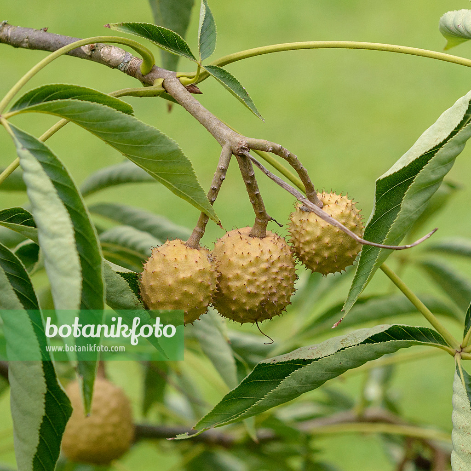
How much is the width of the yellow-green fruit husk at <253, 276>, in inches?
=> 1.4 inches.
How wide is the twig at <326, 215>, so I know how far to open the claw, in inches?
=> 0.1 inches.
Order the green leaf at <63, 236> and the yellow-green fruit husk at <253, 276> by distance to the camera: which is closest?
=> The green leaf.
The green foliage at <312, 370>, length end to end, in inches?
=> 4.3 inches.
